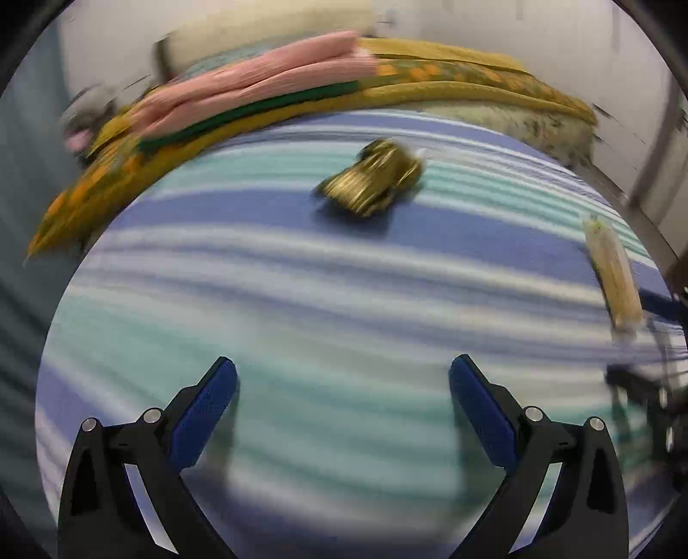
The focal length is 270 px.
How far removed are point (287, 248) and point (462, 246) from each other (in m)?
0.111

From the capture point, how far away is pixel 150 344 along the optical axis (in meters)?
0.127

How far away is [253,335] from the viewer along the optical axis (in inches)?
5.06

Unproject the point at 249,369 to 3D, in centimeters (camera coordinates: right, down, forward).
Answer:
(-4.6, 3.9, 11.8)

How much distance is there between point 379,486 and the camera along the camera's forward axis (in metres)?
0.085

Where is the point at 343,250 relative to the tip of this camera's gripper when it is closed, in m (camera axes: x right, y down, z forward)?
(0.000, -0.057, 0.027)

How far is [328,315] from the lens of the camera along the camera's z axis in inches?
5.24

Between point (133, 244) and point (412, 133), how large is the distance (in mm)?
309

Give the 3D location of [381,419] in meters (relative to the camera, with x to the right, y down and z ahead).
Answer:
(0.016, 0.056, 0.102)

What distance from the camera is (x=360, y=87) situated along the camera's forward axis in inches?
12.46

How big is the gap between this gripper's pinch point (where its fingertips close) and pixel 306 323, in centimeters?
2.5

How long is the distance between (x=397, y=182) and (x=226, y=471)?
197mm

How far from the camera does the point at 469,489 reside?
79 millimetres

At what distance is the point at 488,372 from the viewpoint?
10.9 cm

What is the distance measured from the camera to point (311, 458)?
0.308 ft

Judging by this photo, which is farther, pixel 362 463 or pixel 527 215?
pixel 527 215

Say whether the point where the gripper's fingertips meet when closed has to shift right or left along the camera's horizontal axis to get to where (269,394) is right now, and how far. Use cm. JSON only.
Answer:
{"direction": "left", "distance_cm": 3.3}

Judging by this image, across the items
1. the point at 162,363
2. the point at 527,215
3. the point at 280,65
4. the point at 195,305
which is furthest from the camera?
the point at 280,65

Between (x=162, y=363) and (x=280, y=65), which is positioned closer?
(x=162, y=363)

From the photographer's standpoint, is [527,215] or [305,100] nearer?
[527,215]

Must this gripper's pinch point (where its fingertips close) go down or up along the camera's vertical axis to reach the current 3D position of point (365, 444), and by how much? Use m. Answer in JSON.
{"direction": "down", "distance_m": 0.031}

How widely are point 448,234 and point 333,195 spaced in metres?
0.079

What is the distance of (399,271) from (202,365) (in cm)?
11.9

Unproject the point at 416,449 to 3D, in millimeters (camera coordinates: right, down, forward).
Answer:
(31, 68, 93)

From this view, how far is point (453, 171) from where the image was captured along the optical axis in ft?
0.678

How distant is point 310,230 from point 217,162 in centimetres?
17.4

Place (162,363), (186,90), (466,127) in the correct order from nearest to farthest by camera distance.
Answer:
(162,363), (186,90), (466,127)
